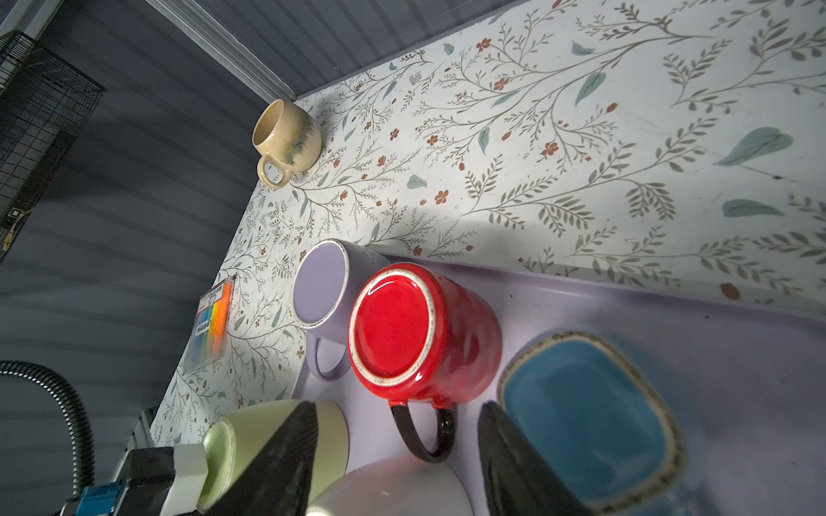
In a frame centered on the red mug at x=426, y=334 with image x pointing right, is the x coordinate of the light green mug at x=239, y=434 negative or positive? Negative
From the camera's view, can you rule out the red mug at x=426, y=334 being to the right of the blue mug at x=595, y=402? Yes
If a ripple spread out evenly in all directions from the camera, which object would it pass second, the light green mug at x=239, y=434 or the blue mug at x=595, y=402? The light green mug
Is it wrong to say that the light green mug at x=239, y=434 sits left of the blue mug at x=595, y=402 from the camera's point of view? No
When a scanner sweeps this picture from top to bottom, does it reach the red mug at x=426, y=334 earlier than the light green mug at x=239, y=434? Yes
